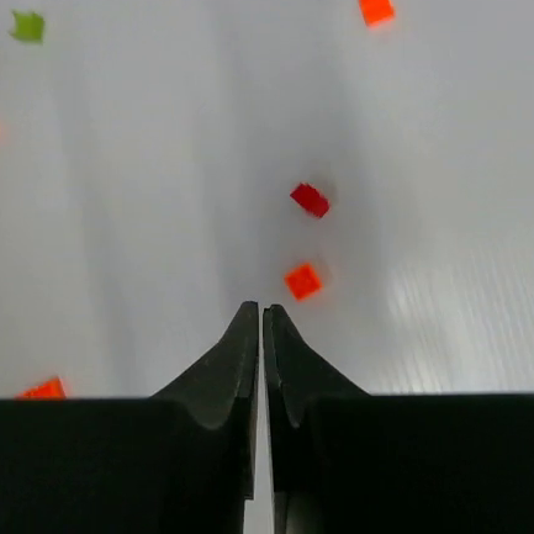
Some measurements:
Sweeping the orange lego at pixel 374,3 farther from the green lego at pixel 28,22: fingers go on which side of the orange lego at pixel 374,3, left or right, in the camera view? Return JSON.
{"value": "left"}
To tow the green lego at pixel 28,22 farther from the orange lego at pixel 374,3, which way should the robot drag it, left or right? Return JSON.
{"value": "left"}
